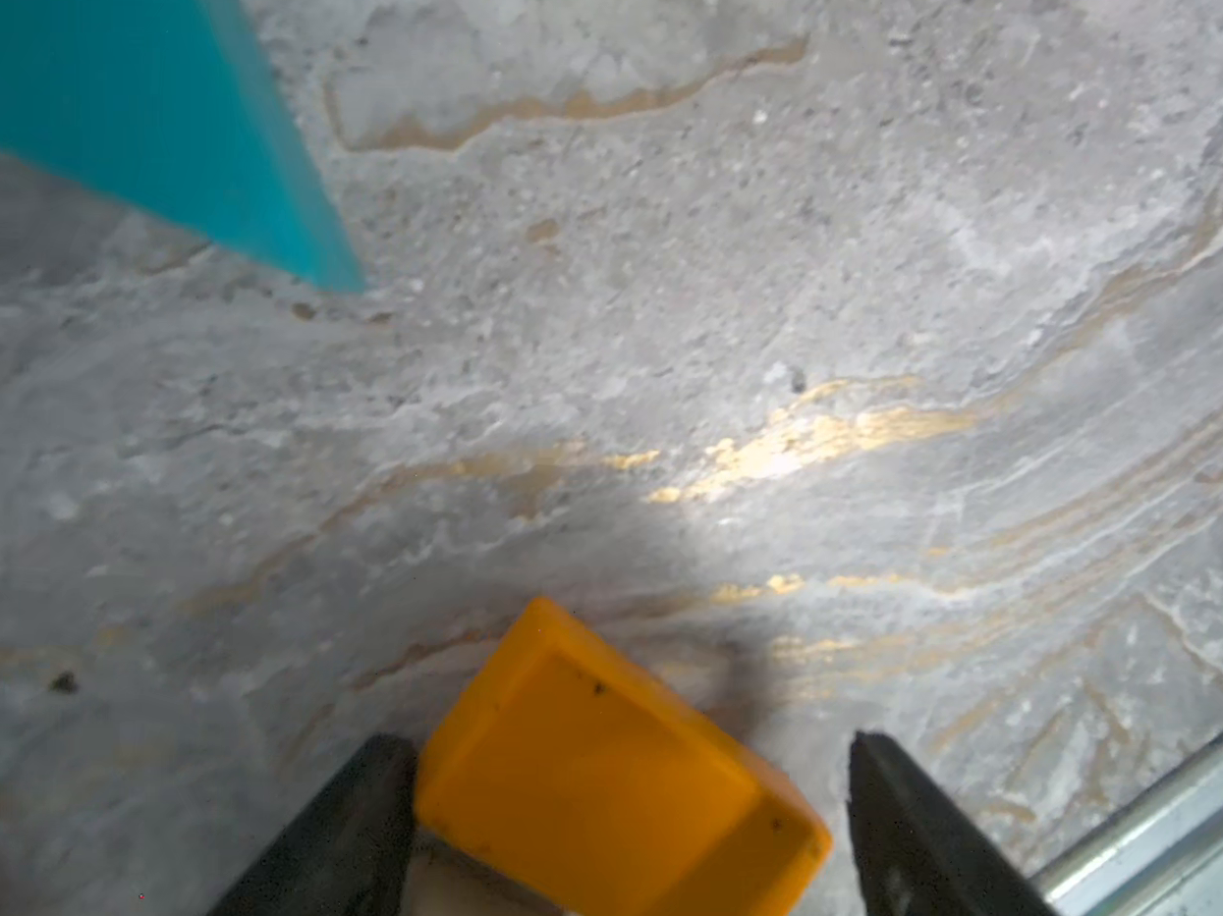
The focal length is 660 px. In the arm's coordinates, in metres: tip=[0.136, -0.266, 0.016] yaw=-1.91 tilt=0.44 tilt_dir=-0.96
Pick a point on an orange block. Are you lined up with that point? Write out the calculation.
Orange block: at (602, 802)
Where the gripper would land: (633, 774)
Offset right in the image ≈ -0.006 m
Offset up in the image ≈ 0.002 m
Image right, in the arm's axes = (cos(yaw), sin(yaw)) = (cos(-1.91), sin(-1.91)) = (-0.333, -0.943)
Image up, in the arm's axes = (-sin(yaw), cos(yaw)) = (0.943, -0.333)
Move = offset right · image right + offset up · image up = -0.006 · (-0.333, -0.943) + 0.002 · (0.943, -0.333) = (0.004, 0.005) m
Goal = tip + move = (0.136, -0.266) + (0.004, 0.005) = (0.140, -0.261) m
Distance to move = √(0.004² + 0.005²) = 0.006 m
Lined up (within 0.02 m)? 0.006 < 0.02, so yes
